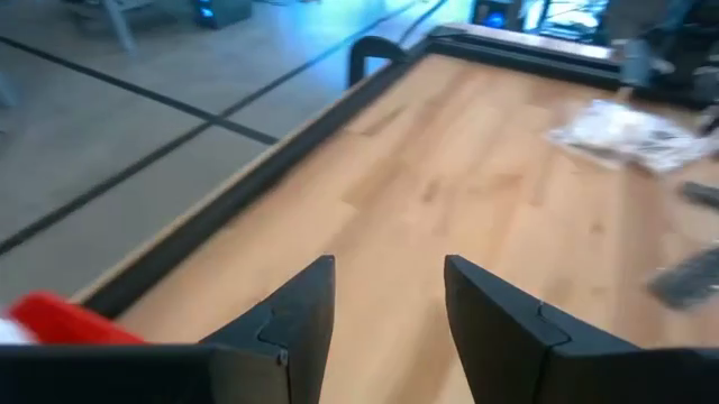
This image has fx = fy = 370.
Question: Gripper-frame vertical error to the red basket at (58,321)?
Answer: Down: 3.2 in

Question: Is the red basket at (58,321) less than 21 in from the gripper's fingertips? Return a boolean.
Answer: True

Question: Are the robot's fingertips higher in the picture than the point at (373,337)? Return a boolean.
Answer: True

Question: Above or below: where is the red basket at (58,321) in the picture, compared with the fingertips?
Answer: Below

